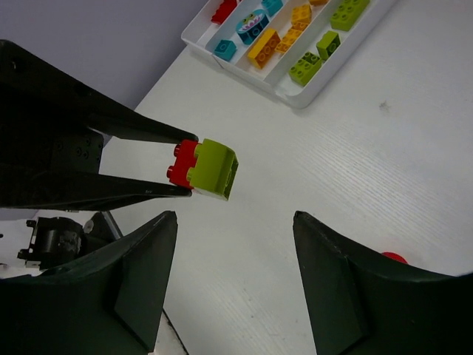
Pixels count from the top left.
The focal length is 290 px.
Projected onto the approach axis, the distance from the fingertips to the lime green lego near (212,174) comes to 3.9 cm.
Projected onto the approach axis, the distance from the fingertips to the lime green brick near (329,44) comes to 35.8 cm.
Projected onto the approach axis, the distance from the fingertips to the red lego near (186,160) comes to 5.5 cm.
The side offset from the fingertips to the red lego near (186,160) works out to 3.2 cm to the left.
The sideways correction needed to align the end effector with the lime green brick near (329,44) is 14.2 cm to the right.
